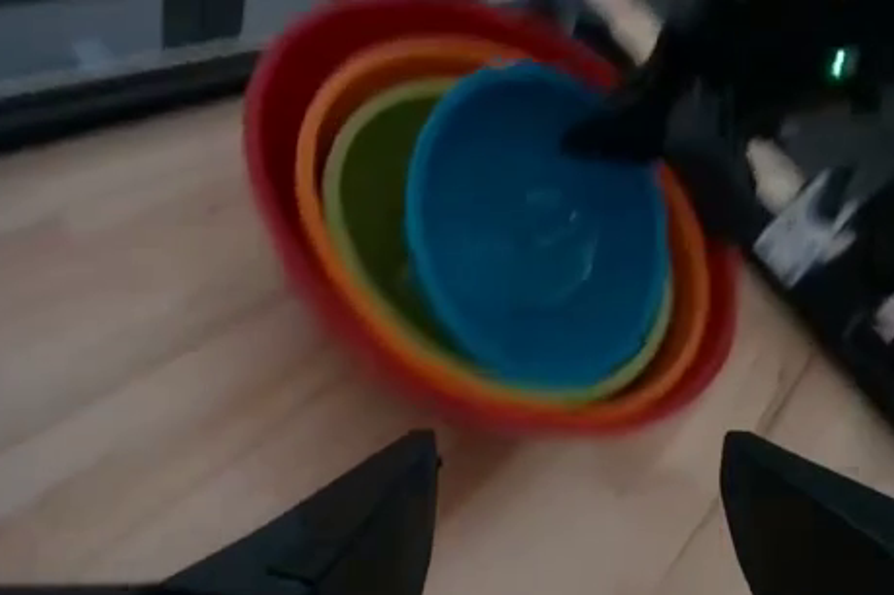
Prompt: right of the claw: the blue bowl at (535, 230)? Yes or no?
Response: No

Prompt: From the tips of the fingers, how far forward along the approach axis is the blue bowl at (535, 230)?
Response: 9.6 inches

